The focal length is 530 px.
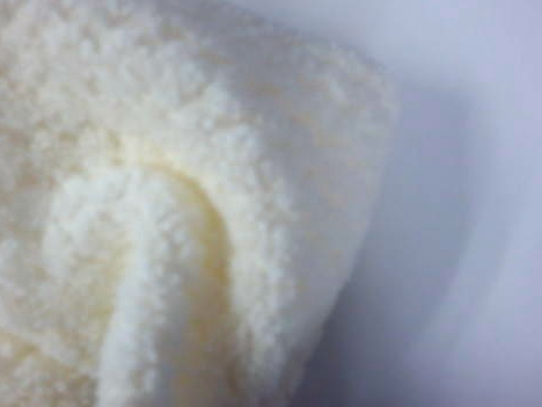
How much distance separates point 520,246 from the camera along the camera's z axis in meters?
0.143

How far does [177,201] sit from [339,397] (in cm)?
6.8

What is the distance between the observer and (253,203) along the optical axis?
0.375ft

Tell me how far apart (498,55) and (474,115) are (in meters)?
0.020

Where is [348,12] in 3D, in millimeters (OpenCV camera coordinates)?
(24, -59, 163)

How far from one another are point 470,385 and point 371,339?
0.026 meters

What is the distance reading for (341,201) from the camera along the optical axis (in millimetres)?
126

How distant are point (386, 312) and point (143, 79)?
0.285 feet

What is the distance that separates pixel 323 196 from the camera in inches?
4.79

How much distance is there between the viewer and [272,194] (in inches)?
4.50

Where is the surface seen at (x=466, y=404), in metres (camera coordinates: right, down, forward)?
(0.049, 0.050, 0.136)

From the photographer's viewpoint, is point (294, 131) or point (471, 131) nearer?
point (294, 131)

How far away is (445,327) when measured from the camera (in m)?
0.141

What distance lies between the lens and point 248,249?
0.376ft

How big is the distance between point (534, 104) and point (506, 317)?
5.9 centimetres

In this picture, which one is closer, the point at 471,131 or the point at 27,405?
the point at 27,405

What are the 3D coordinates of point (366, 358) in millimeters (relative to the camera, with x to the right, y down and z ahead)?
(25, 41, 142)

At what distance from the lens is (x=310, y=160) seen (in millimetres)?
120

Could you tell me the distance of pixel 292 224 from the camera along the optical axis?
115 mm
